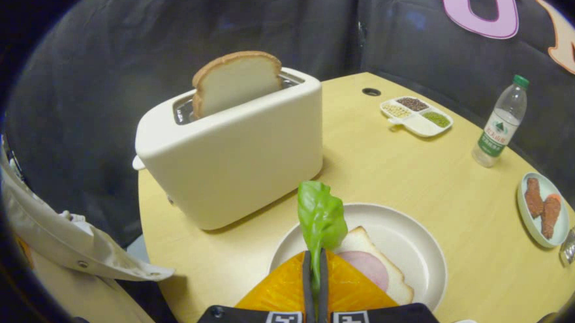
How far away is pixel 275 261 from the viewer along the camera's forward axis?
0.210 m

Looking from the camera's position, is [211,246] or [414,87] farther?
[414,87]

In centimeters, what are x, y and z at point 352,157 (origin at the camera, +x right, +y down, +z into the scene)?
(11.4, -0.9, 36.7)

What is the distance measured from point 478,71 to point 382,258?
681mm

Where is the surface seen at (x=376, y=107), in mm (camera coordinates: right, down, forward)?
(219, -159, 492)

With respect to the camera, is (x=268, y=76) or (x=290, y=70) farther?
(x=290, y=70)

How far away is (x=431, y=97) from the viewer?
61.3 centimetres

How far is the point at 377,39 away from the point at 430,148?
0.589 metres

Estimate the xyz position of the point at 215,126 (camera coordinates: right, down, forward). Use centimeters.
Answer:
(-6.2, -3.5, 17.4)

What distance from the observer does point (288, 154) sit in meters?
0.254

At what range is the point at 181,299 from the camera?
0.662 ft

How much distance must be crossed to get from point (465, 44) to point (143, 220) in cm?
95.5

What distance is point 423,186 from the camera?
30.0 cm

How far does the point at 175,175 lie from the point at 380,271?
23.9cm

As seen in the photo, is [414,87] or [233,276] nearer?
[233,276]

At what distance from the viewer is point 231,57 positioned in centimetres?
15.8

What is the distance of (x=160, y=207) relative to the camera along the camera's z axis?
1.059 feet

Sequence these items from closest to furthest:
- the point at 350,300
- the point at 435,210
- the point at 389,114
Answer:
the point at 350,300 → the point at 435,210 → the point at 389,114

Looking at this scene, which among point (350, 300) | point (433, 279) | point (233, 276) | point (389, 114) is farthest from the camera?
point (389, 114)

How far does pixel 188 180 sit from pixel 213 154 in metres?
0.040

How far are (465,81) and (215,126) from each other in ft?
2.411

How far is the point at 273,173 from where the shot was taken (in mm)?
259

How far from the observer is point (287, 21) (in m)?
0.614
